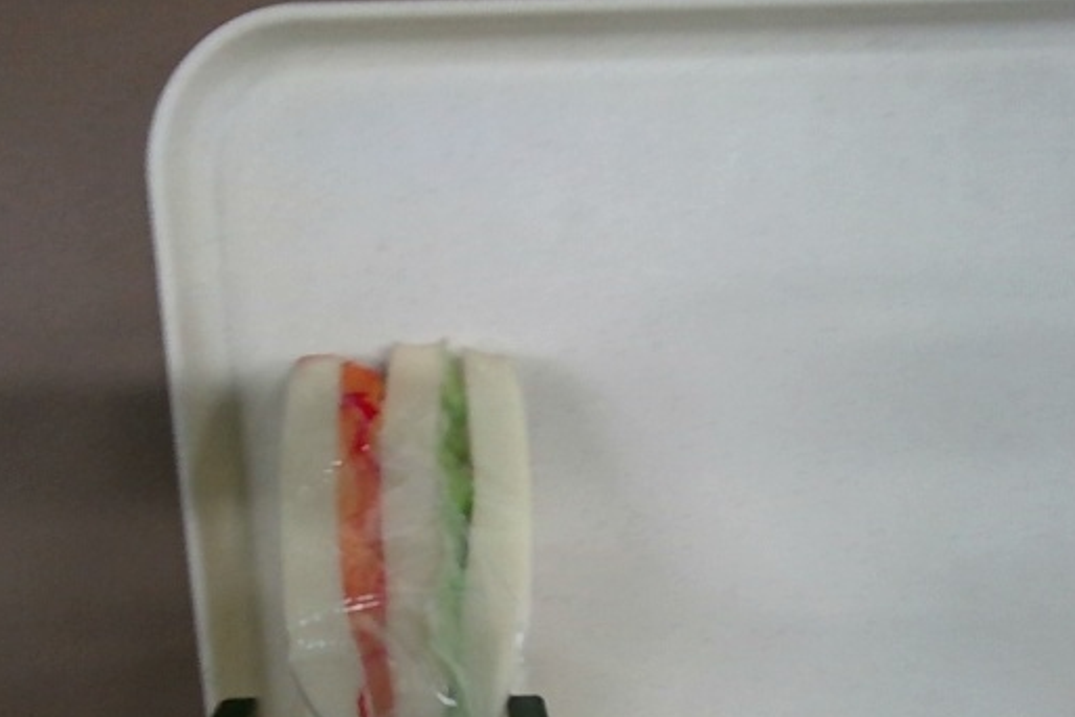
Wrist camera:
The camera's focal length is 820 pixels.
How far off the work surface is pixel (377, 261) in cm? 0.0 cm
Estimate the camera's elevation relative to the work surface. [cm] 19.7 cm
